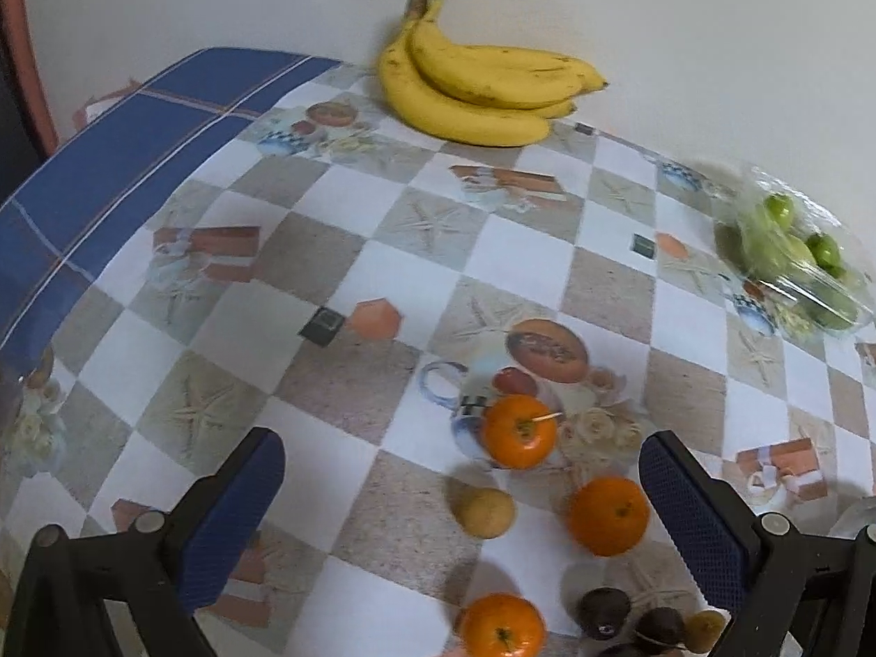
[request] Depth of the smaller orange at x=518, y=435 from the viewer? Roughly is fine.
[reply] around 8 inches
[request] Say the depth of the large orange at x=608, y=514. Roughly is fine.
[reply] around 7 inches
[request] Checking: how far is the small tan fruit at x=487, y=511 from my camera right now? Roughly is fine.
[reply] around 7 inches
